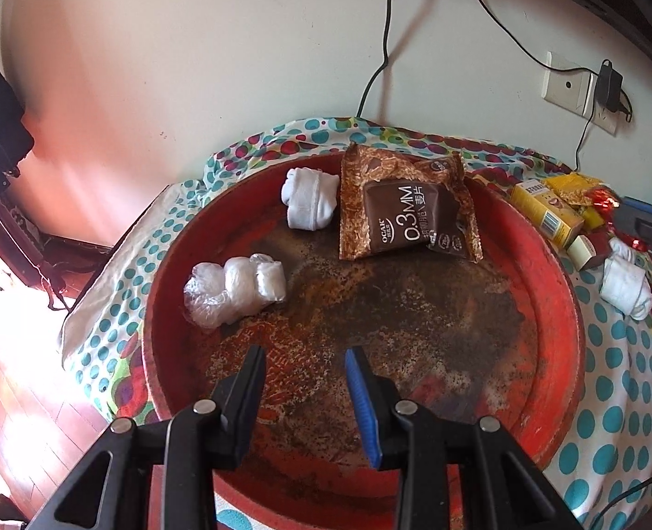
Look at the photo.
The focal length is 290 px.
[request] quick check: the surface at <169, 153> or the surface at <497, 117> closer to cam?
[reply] the surface at <497, 117>
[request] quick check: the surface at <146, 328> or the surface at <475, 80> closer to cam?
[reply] the surface at <146, 328>
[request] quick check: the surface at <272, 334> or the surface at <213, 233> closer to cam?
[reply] the surface at <272, 334>
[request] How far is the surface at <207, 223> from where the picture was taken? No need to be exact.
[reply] 0.24 m
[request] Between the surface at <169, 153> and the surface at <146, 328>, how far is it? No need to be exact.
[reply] 0.58 m
